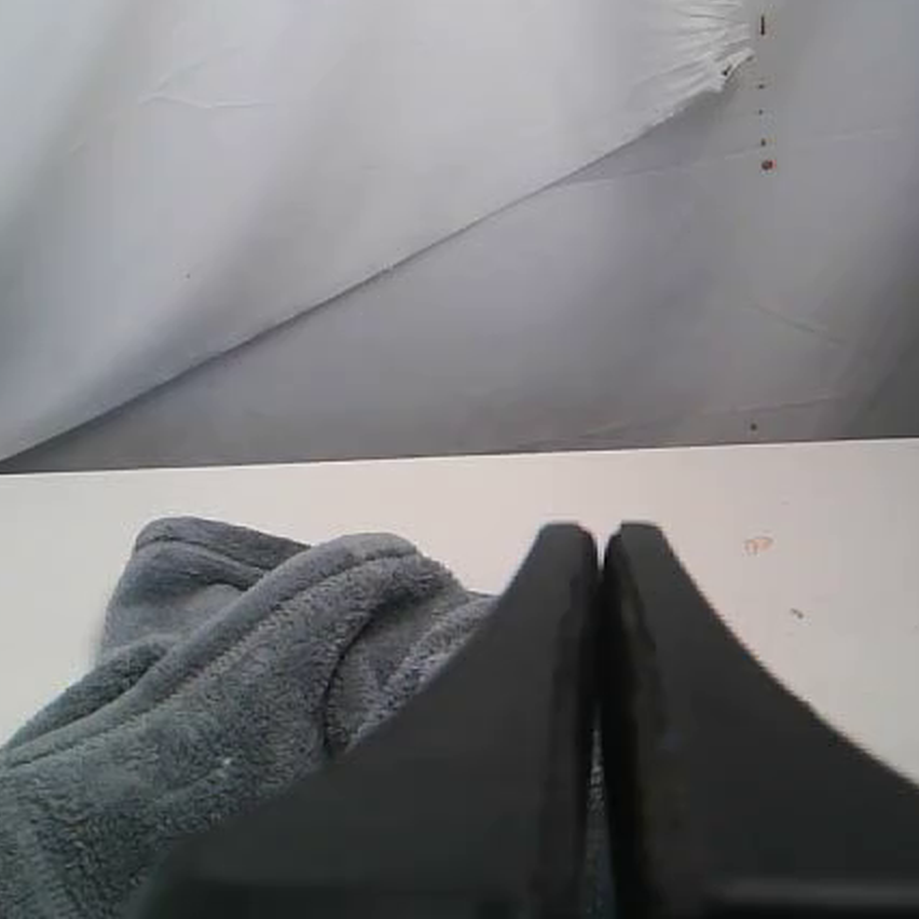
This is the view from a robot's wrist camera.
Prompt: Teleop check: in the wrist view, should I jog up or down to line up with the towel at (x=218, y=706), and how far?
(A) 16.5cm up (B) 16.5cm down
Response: B

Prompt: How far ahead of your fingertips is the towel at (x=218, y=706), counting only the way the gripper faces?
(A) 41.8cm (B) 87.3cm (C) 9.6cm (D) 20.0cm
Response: D

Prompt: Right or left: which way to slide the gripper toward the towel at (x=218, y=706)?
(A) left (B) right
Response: A

